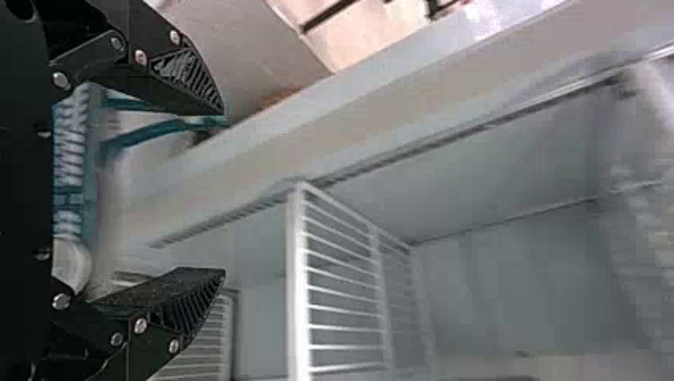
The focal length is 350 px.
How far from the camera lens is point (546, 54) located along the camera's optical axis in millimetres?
237

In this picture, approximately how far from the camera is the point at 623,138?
11.52 inches

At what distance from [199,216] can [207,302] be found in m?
0.282

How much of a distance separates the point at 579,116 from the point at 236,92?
114.8 centimetres

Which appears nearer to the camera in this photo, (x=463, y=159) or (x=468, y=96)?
(x=468, y=96)

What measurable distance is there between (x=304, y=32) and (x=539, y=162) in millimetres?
946

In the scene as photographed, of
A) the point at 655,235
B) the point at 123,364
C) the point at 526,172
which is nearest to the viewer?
the point at 123,364

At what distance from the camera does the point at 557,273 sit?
0.492m

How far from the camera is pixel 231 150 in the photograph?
32.4 centimetres

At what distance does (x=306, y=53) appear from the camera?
1132 mm

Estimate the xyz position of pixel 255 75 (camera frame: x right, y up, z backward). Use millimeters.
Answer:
(-301, 393, -1188)

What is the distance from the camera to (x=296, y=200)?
34.2 cm

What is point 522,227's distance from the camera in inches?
20.90

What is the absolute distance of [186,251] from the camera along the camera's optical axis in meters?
0.526

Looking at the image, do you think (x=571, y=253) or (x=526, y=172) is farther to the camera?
(x=571, y=253)

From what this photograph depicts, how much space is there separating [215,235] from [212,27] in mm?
794

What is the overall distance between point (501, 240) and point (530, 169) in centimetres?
19.1

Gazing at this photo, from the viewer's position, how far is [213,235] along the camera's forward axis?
477mm

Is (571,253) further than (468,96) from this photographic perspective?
Yes

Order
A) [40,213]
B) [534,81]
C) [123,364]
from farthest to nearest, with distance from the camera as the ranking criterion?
[534,81]
[123,364]
[40,213]

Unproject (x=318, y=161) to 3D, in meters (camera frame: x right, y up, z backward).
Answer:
(-0.023, 0.027, -0.334)

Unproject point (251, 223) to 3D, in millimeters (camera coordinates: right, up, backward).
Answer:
(-117, -44, -446)

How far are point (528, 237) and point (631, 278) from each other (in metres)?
0.133
